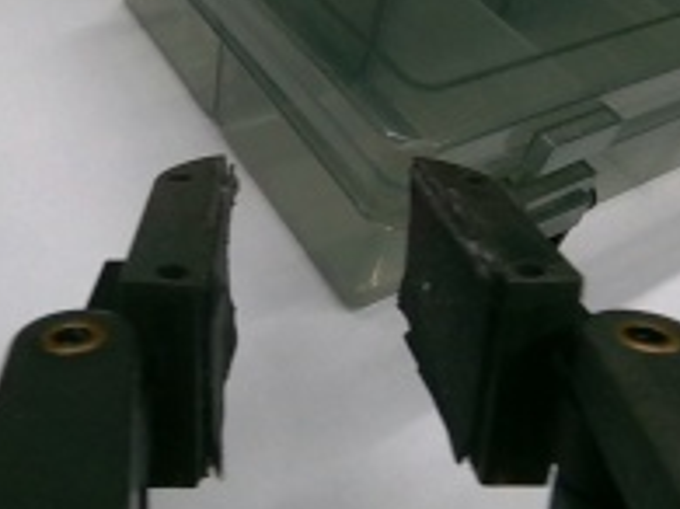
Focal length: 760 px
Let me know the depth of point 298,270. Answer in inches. 6.8in
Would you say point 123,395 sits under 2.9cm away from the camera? No
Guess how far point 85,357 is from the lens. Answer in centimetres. 6.9cm
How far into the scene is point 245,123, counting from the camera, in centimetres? 17.7cm
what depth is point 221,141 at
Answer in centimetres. 19.3cm
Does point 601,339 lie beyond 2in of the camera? Yes
